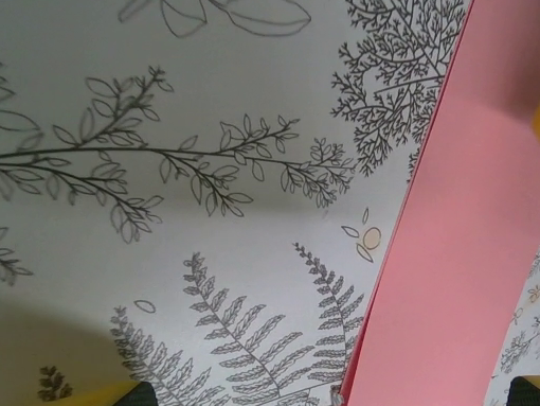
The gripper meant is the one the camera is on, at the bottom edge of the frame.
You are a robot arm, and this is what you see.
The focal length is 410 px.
**How far must the end effector move forward until its tips are level with the sheet at [457, 257]? I need it in mm. Roughly is fine.**
73 mm

**Sideways, where's the sheet at [457, 257] compared to the fingertips? I need it in mm. Roughly is fine.**
Right by 50 mm

